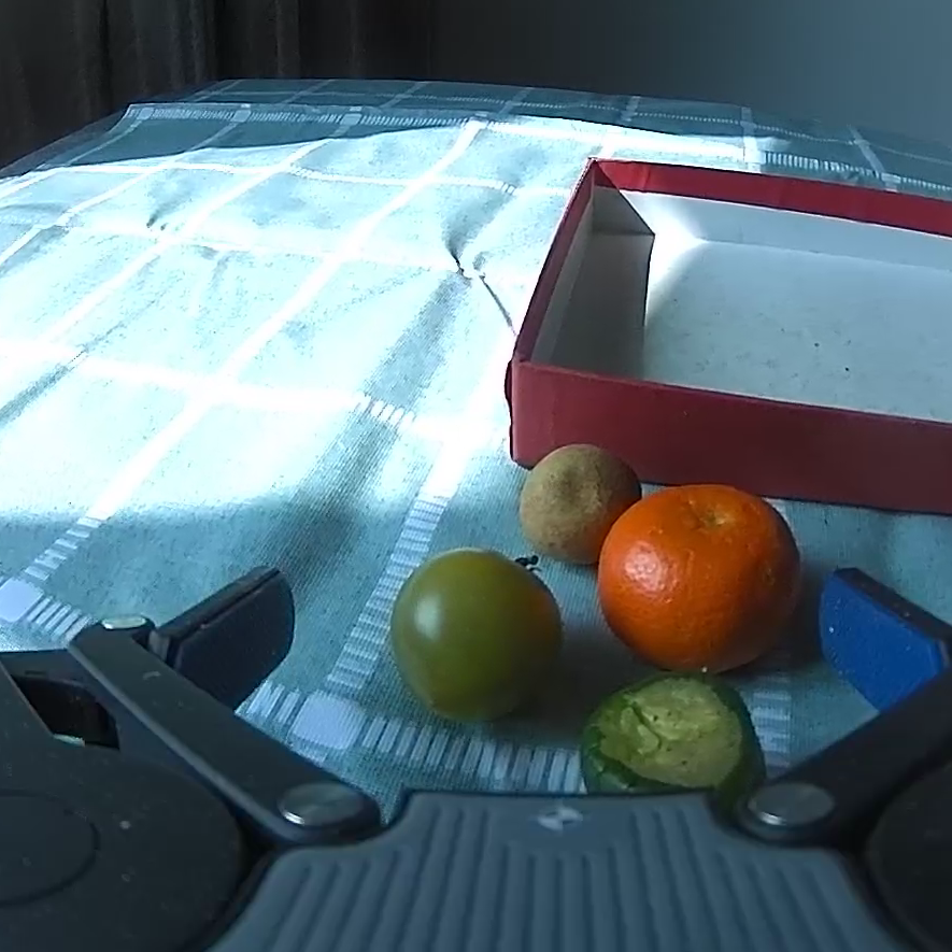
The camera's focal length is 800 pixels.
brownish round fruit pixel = <581, 489>
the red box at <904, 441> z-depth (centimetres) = 20
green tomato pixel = <476, 631>
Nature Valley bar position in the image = Nature Valley bar not found
